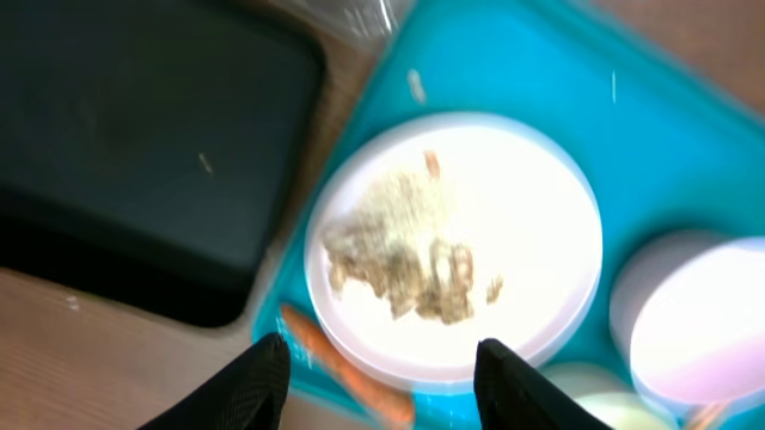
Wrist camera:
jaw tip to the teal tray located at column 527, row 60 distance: 198mm
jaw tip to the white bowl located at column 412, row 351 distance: 202mm
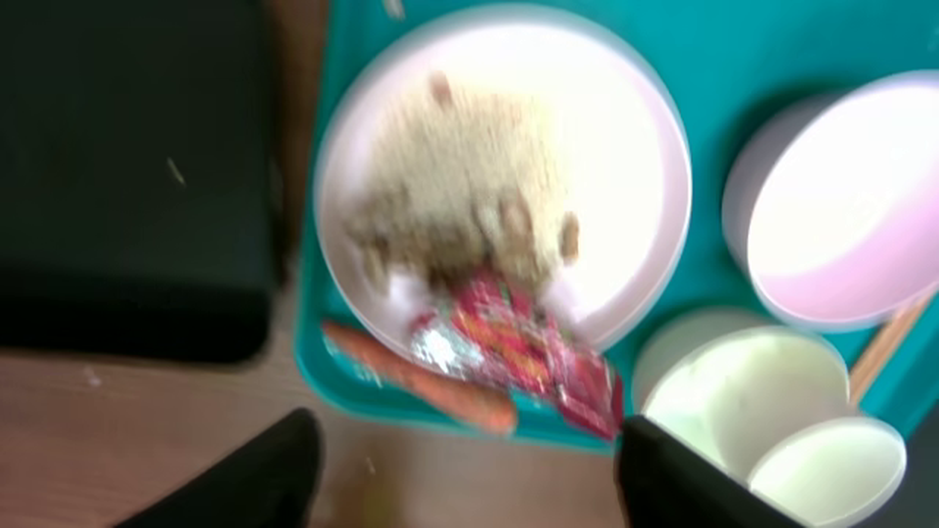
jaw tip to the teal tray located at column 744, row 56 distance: 238mm
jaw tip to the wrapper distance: 139mm
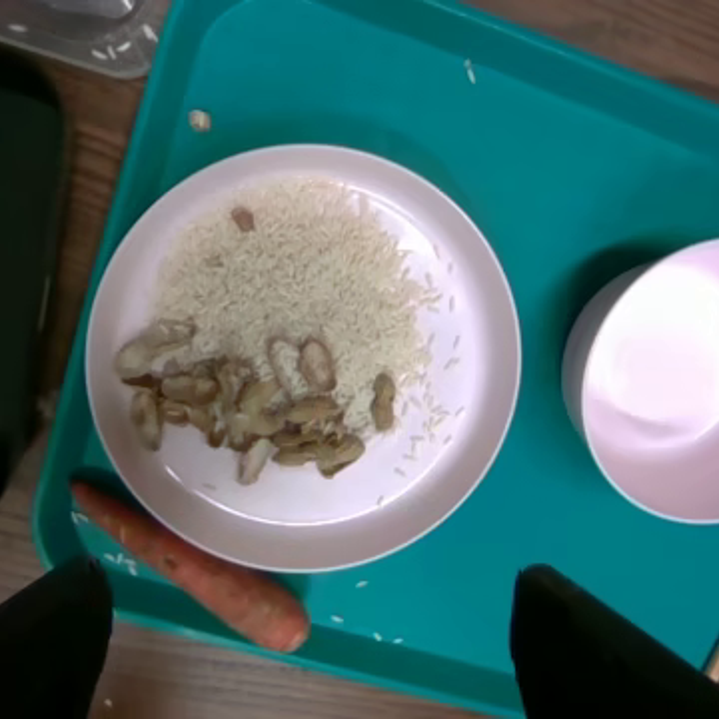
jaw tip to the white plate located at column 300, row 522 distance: 218mm
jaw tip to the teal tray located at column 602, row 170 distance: 266mm
